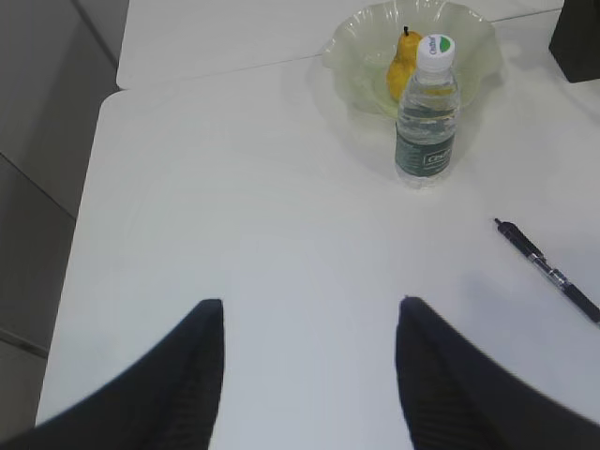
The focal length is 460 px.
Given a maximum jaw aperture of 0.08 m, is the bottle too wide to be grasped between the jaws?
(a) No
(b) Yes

(a) No

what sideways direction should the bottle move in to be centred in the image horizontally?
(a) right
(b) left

(b) left

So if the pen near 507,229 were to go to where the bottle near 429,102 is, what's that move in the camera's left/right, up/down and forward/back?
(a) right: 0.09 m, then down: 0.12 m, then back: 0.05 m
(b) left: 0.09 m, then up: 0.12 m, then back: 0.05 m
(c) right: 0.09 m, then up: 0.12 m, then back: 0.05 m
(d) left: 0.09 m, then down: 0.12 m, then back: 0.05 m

(b) left: 0.09 m, then up: 0.12 m, then back: 0.05 m

